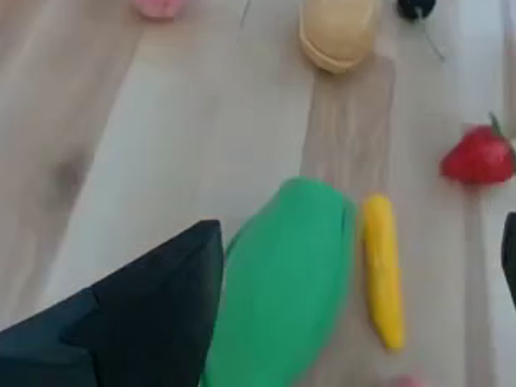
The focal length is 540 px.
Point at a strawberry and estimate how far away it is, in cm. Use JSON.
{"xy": [480, 161], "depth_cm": 27.0}
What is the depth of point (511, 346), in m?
0.252
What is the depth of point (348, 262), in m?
0.204
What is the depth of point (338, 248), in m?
0.199
